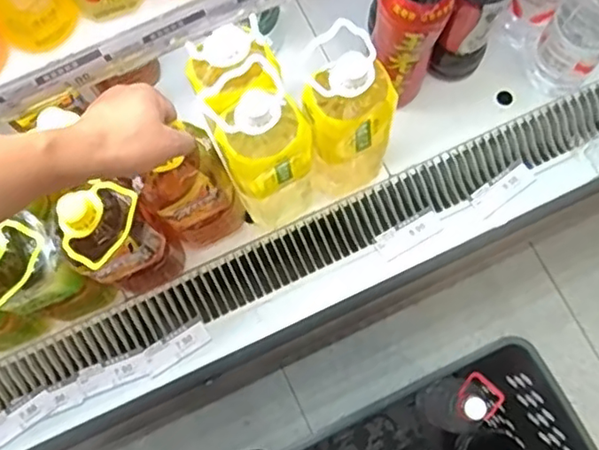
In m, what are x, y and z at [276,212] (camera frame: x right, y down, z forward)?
(-0.035, -0.019, 0.933)

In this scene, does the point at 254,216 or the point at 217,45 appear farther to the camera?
the point at 254,216

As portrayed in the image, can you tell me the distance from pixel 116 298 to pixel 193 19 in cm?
47.9

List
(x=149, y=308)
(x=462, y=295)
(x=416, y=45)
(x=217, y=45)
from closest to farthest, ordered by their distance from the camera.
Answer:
(x=217, y=45) < (x=416, y=45) < (x=149, y=308) < (x=462, y=295)

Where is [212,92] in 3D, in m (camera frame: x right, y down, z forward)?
(-0.096, -0.145, 0.683)

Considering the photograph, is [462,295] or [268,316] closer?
[268,316]

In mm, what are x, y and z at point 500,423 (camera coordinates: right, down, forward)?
(355, 352, 1103)

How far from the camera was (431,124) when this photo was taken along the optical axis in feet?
3.244

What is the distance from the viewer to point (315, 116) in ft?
2.301

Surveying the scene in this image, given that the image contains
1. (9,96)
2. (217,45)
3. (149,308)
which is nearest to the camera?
(9,96)

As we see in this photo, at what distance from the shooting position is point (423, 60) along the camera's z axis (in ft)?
2.809

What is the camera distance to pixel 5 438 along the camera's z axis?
0.905m

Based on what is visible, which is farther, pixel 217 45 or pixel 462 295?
pixel 462 295

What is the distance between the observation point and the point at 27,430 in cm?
90.7

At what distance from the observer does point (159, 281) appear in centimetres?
92.3

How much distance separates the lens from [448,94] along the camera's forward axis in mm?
1002

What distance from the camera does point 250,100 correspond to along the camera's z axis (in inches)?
25.21

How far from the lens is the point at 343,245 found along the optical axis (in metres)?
0.947

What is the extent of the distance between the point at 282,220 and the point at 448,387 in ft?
1.486

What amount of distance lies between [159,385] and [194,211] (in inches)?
12.66

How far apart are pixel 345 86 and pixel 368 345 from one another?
0.866 m

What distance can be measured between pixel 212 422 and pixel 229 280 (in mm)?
592

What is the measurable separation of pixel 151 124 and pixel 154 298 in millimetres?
449
